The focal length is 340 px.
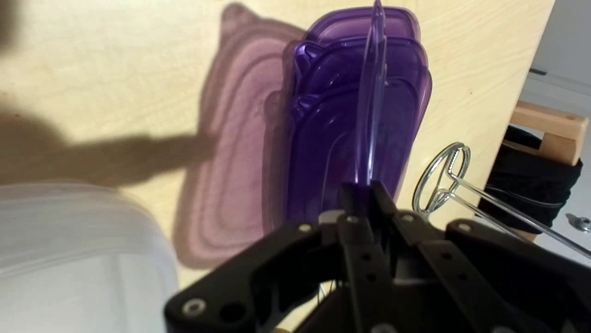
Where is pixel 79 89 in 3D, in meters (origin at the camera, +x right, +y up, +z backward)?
(-0.125, 0.044, -0.194)

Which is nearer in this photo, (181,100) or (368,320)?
(368,320)

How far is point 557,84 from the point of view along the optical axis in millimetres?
1717

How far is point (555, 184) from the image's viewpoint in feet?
2.20

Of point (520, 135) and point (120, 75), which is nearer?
point (120, 75)

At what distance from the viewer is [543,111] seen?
61.3cm

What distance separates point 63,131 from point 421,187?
1.530ft

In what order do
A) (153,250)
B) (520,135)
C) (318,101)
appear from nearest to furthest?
1. (153,250)
2. (318,101)
3. (520,135)

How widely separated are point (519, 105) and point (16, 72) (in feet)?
2.35

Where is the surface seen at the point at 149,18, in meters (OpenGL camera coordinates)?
(-0.086, 0.086, -0.197)

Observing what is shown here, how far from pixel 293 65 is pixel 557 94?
6.552 feet

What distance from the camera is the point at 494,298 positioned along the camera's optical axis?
7.9 cm

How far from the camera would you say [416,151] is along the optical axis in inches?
18.32

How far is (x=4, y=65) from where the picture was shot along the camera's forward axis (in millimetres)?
169

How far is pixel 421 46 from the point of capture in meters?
0.33

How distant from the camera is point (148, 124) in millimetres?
227

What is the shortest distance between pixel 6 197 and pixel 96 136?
68mm

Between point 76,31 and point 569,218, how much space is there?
1411 mm

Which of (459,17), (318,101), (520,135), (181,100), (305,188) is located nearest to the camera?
(181,100)

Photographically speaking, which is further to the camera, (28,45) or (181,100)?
(181,100)

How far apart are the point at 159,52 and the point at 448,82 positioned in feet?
1.16

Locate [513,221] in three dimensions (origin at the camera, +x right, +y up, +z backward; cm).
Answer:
(50.5, -12.7, -79.7)

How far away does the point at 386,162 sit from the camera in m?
0.36
